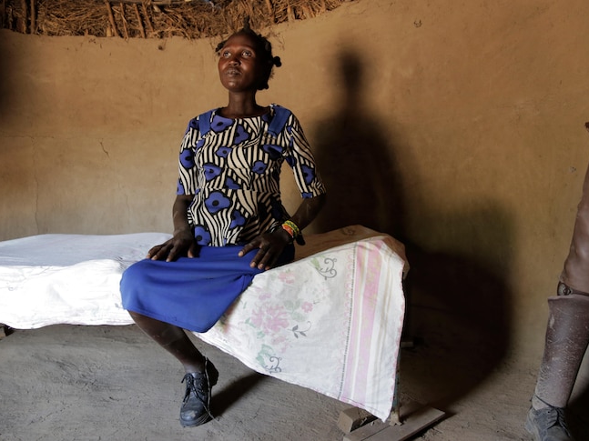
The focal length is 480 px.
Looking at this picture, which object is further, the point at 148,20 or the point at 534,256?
the point at 148,20

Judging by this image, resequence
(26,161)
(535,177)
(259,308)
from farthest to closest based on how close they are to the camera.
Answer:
(26,161), (535,177), (259,308)

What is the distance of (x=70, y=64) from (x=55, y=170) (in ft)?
2.20

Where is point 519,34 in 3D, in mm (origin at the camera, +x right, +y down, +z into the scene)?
(944, -783, 2012)

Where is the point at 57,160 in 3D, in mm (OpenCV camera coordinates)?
(-1478, -375, 3023)

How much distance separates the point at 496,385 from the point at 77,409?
68.0 inches

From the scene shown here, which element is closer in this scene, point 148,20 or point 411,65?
point 411,65

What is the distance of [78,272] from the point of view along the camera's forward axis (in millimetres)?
1833

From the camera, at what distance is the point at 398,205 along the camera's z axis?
99.0 inches

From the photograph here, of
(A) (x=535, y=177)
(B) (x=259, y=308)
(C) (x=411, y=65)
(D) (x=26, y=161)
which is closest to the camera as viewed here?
(B) (x=259, y=308)

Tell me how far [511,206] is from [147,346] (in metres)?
1.94

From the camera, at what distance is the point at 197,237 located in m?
1.89

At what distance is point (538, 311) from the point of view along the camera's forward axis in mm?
2056

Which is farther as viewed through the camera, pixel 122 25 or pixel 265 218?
pixel 122 25

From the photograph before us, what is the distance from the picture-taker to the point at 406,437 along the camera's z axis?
1676mm

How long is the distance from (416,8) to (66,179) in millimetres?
2283

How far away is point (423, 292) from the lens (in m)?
2.48

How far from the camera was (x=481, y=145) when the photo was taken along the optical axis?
2.19 metres

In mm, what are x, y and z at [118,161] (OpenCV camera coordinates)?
(-1113, -375, 3065)

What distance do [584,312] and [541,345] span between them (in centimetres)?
57

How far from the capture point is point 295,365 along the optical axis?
1623 millimetres

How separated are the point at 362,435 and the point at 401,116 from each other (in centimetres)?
153

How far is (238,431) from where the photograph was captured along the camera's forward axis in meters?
1.77
